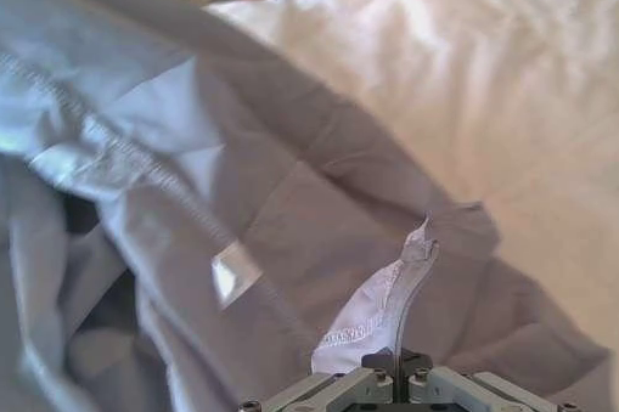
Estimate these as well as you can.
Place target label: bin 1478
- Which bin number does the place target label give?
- The label gives bin 1478.
- How wide does the hand have to open to take the small white label at (232, 277)? I need it in centimetres.
- around 2.5 cm
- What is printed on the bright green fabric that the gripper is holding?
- The fabric in the gripper is not bright green but a greyish purple, and no print can be seen on it.
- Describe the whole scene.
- Rumpled grey and mauve fabric fills most of the view, with stitched seams and a small white tag on it. A metal gripper at the bottom edge is pinching a fold of the fabric. The upper right shows a pale, cream-coloured surface that looks soft and slightly wrinkled.
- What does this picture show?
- A gripper is holding a pinched-up fold of grey-purple fabric, with a pale cream surface behind it.
